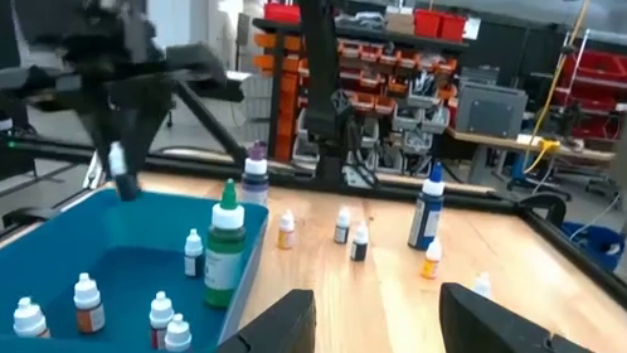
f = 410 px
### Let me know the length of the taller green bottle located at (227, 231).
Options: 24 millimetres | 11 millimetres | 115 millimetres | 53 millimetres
115 millimetres

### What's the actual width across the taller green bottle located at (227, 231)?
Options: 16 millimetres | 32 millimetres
32 millimetres

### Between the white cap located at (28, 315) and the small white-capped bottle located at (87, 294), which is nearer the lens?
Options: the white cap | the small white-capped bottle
the white cap

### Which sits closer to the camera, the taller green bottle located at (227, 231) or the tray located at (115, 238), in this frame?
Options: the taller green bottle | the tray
the taller green bottle

